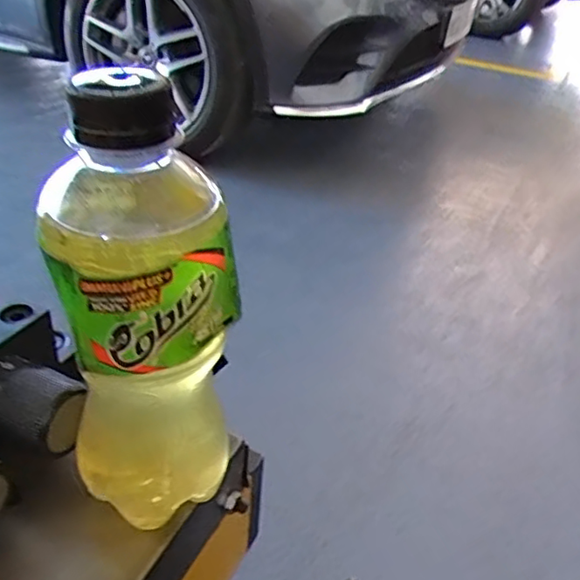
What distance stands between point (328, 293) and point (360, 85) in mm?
820

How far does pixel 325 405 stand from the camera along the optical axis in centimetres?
122.8

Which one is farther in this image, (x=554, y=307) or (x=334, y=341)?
(x=554, y=307)

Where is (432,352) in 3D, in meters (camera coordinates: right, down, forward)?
(0.329, 0.144, 1.410)

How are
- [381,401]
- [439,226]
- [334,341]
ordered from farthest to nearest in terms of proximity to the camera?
1. [439,226]
2. [334,341]
3. [381,401]

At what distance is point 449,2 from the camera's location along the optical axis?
2134 mm

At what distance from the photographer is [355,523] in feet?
3.409

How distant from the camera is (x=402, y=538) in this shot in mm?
1024

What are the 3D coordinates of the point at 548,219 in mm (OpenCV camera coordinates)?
(831, -226, 1965)

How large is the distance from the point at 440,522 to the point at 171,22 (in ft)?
6.182

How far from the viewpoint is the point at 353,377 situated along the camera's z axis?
1.307 m

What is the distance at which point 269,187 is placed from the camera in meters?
2.249

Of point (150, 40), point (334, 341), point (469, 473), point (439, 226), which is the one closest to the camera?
point (469, 473)

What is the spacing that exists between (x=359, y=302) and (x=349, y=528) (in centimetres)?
62.3

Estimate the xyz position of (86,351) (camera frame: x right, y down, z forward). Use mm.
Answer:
(-62, 19, 187)

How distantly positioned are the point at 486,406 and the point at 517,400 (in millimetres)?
74

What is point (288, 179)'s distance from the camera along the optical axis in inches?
91.39

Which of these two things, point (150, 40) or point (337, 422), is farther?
point (150, 40)

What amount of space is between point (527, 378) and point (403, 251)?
22.78 inches

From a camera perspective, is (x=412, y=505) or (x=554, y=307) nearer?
(x=412, y=505)

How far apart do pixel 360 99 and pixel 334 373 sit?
111.6 cm

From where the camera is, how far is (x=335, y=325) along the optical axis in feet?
4.776

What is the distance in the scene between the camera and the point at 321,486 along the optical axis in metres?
1.078
